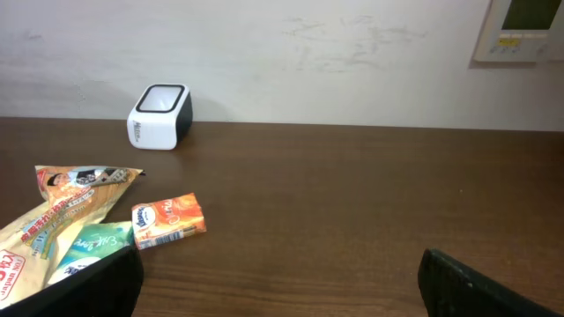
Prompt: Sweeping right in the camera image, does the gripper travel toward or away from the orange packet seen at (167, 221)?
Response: away from

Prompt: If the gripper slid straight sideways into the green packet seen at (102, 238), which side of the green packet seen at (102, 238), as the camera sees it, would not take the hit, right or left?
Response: left

